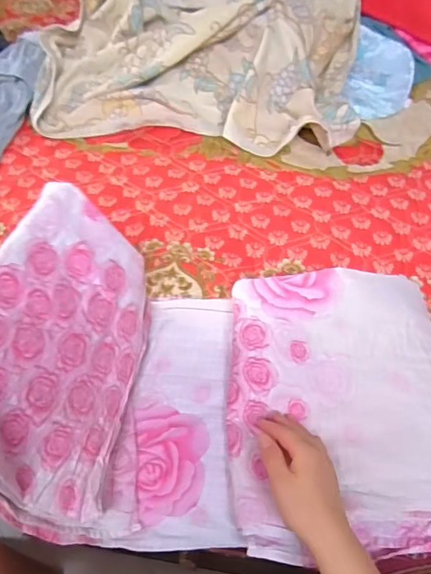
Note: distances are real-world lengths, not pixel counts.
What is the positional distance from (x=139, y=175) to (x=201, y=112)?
0.206 metres

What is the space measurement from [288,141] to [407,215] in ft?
0.881

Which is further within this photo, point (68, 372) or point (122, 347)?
point (122, 347)

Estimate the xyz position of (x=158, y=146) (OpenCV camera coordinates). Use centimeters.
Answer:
(-11.5, -27.2, 95.8)

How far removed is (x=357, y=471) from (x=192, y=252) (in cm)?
41.2

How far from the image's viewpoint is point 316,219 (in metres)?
0.813

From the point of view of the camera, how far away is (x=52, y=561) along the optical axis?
0.836m

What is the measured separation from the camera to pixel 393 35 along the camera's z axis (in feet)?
3.821

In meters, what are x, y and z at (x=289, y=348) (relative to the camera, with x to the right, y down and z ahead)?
(0.091, 0.077, 0.565)

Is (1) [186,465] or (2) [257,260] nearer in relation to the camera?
(1) [186,465]

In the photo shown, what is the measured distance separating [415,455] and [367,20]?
3.435 ft

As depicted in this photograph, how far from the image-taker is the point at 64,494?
0.432 meters

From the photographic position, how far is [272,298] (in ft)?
1.972

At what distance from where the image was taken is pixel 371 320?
584mm

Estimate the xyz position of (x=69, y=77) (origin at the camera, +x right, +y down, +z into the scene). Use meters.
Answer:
(-0.310, -0.435, 1.040)

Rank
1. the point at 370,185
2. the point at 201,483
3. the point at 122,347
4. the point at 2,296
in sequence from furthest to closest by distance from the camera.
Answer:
the point at 370,185 → the point at 122,347 → the point at 201,483 → the point at 2,296

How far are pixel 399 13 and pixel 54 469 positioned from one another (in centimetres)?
122.9

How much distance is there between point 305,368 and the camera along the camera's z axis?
0.555 meters

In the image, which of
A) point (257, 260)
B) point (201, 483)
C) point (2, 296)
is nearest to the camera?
point (2, 296)

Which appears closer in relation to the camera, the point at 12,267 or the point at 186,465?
the point at 12,267

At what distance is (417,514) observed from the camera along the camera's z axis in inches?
17.48

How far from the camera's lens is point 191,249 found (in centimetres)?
75.1

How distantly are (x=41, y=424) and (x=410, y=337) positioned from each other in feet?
1.441
